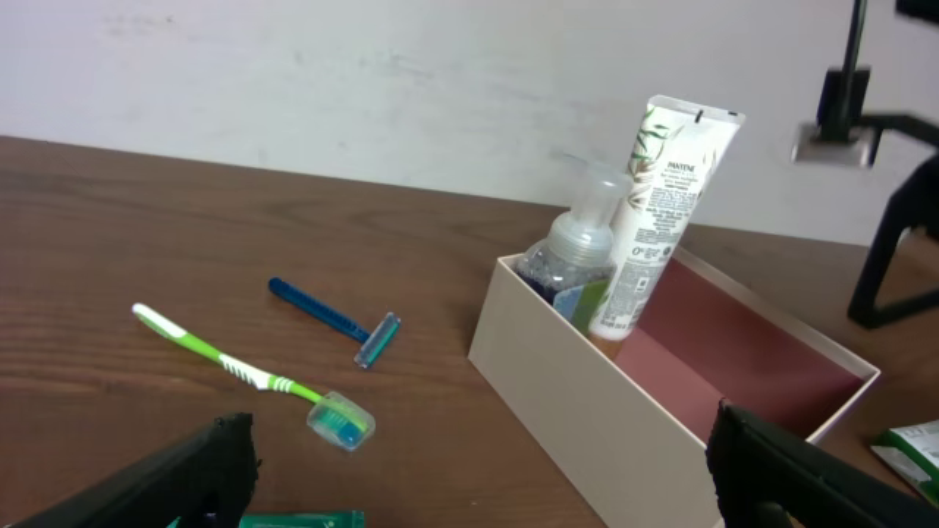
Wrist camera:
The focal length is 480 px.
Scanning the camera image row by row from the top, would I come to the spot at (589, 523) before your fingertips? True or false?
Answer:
False.
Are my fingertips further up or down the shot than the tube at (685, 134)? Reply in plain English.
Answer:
In the shot, the fingertips appear further down.
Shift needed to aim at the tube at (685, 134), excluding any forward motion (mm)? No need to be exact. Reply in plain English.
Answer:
Move the gripper 133 millimetres right and 15 millimetres up.
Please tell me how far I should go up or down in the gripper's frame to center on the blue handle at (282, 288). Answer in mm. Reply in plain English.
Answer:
In the gripper frame, the vertical correction needed to align with the blue handle at (282, 288) is 112 millimetres down.
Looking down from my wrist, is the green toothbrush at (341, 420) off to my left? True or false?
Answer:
true
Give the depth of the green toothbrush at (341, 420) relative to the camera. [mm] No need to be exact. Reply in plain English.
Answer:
Its depth is about 288 millimetres.
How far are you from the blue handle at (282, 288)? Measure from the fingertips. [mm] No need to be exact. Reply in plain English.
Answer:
The gap is 324 millimetres.
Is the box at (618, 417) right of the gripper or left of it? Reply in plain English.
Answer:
Should be right.
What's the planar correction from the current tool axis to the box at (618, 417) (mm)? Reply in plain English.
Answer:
To line the gripper up with the box at (618, 417) in its own frame, it should move 79 millimetres right and 116 millimetres down.
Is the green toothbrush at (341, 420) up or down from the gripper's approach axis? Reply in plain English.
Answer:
For pointing at the green toothbrush at (341, 420), the required vertical shift in gripper coordinates is down.
